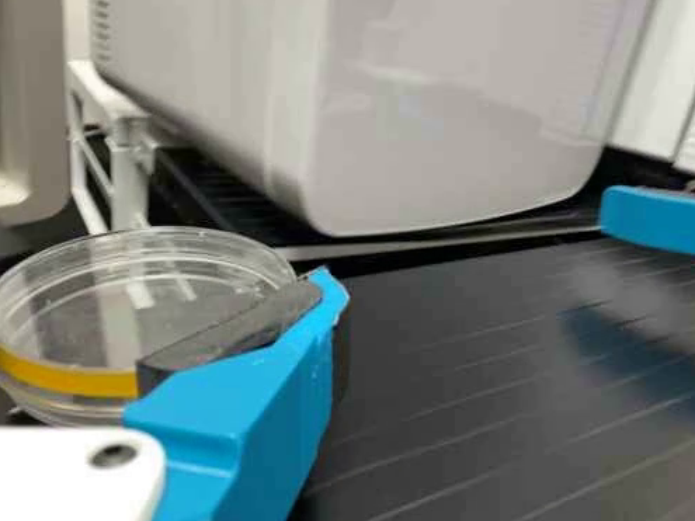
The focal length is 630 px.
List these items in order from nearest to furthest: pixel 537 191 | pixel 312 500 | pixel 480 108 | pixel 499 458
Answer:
pixel 312 500, pixel 499 458, pixel 480 108, pixel 537 191

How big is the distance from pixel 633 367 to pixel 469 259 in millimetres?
123

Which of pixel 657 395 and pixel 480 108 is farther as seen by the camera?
pixel 480 108

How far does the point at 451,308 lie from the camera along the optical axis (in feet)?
0.983

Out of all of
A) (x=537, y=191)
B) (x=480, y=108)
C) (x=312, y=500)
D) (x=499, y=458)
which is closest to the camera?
(x=312, y=500)

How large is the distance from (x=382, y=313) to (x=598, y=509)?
0.378 feet

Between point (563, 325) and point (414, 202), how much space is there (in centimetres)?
10.0

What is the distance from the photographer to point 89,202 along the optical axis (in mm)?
773

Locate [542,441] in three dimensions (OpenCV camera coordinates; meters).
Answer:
(0.067, 0.062, 0.225)

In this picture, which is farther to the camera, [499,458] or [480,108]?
[480,108]

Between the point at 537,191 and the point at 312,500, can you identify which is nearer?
the point at 312,500

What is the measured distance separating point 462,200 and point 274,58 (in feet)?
0.482

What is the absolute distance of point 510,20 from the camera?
329 mm

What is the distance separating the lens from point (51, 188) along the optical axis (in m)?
0.306

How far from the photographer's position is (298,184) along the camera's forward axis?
29.5cm

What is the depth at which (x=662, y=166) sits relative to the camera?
482 millimetres

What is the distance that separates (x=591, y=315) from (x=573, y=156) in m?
0.156

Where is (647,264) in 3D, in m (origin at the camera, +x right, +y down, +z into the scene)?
(0.183, 0.002, 0.395)

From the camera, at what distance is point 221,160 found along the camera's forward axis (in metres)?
0.364

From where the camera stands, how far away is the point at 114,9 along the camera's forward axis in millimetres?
445

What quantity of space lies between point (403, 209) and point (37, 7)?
0.200 metres

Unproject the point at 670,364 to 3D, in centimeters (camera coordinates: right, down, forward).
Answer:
(14.2, 4.6, 28.8)

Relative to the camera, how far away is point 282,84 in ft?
0.935
